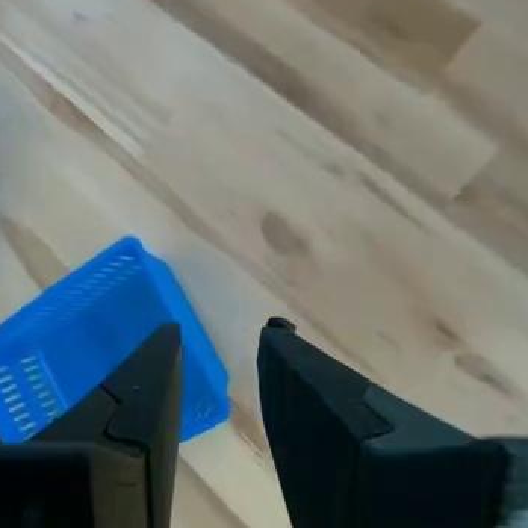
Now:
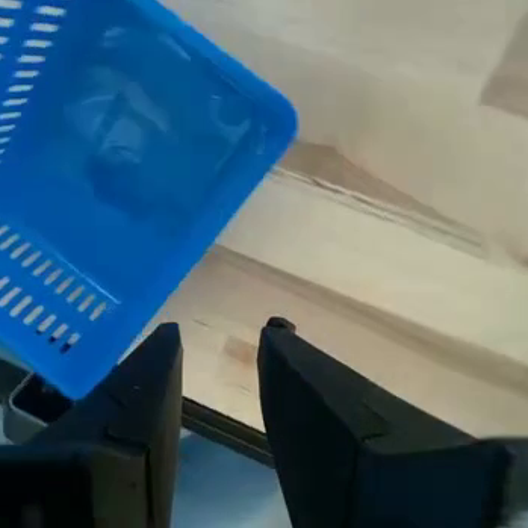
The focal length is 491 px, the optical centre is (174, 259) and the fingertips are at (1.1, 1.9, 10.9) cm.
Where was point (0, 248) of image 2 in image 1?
[29, 379]
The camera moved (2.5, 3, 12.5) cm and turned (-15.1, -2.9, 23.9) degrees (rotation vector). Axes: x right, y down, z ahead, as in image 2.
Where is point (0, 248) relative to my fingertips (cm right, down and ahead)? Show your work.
Match in image 1: (29, 379)
Lens distortion: small
Without the rotation = (29, 379) rotated by (15.1, 2.9, -23.9) degrees = (92, 291)
Disparity in x = 92 - 0 = 92 px
Pixels from centre = 92 - 174 = -82 px
Depth = (focal length · move right - pixels from centre · move ahead) / disparity = (491 · 2.5 - (-82) · 12.5) / 92 = (1227.5 - (-1025)) / 92 = 2252.5 / 92 = 24.5 cm
Right of the camera = (x - centre x) · depth / focal length = (0 - 174) · 24.5 / 491 = -8.7 cm
Down from the camera = (y - centre y) · depth / focal length = (248 - 259) · 24.5 / 491 = -0.5 cm
From the fingertips = (right, down, depth) - fingertips = (-8.7, -0.5, 24.5) - (1.1, 1.9, 10.9) = (-9.8, -2.4, 13.6) cm
Would closing now pinch that exact spot? no
